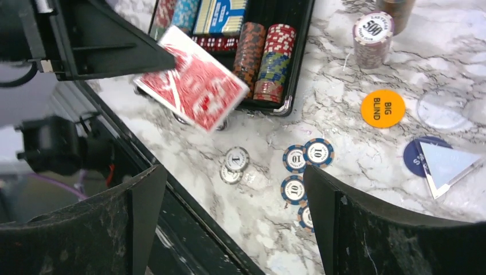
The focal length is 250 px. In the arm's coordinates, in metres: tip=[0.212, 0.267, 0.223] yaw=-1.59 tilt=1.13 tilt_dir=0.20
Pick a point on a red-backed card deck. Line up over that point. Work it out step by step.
Red-backed card deck: pixel (198, 89)
Where the gripper would land: (307, 182)
Error right in the image ≈ -0.064 m
Error up in the image ≈ 0.083 m
Image right, in the arm's axes = (cos(yaw), sin(yaw)) = (cos(-1.59), sin(-1.59)) = (-0.019, -1.000)
Image up, in the arm's axes = (-sin(yaw), cos(yaw)) = (1.000, -0.019)
Move = error right * image right + error up * image up = -0.064 * (-0.019, -1.000) + 0.083 * (1.000, -0.019) = (0.084, 0.062) m
New position = tip + move = (0.212, 0.267) + (0.084, 0.062) = (0.296, 0.329) m
Length of the move = sqrt(0.084^2 + 0.062^2) = 0.104 m
Lined up to begin with (within 0.02 m)? 0.104 >= 0.02, so no
